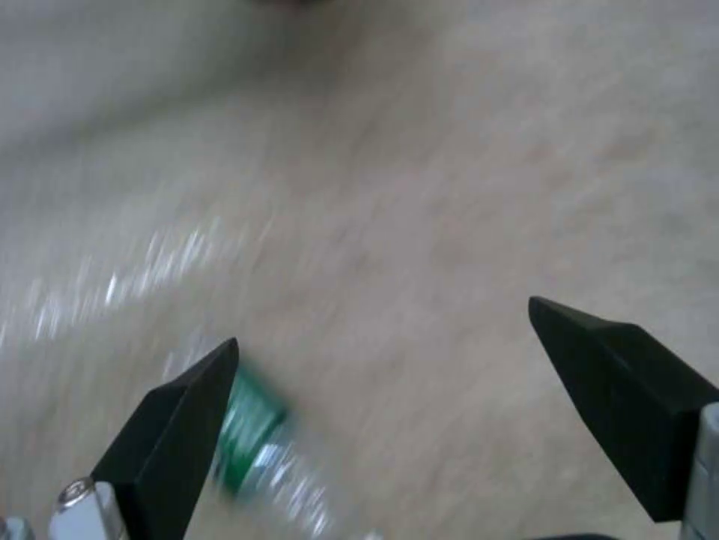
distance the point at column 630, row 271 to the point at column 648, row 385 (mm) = 309
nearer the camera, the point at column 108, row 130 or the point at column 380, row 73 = point at column 108, row 130
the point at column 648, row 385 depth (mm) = 80
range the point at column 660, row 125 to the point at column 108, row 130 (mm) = 587
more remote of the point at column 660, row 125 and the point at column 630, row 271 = point at column 660, row 125
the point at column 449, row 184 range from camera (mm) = 356
